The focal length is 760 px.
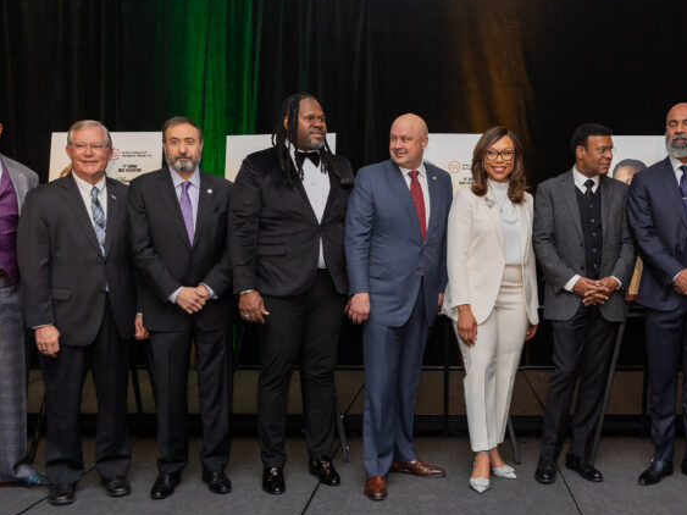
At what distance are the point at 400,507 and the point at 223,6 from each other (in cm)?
401

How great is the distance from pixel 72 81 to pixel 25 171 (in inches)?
96.1

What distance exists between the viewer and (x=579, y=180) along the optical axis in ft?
11.1

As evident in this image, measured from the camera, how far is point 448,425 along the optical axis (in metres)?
4.33

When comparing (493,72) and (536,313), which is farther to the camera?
(493,72)

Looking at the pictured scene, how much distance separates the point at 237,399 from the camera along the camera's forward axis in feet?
16.1

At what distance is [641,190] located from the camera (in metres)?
3.37

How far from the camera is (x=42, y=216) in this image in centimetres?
332

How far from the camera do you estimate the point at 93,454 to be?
13.8 feet

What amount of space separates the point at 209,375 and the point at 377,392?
0.75 meters

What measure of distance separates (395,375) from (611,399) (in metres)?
1.95

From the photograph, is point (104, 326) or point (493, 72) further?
point (493, 72)

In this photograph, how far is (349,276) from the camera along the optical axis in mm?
3354

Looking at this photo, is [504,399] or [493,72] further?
[493,72]

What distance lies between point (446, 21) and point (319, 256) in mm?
2883

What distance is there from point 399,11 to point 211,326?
10.2 feet

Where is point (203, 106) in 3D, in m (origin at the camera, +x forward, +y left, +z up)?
(5.74, 0.99, 1.09)

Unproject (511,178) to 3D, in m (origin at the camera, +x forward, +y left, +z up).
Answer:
(3.32, -0.75, 0.35)

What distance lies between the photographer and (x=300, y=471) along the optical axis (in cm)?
366

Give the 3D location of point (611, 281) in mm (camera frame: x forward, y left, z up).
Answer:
(3239, -1195, -104)

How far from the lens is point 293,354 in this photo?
11.0 feet
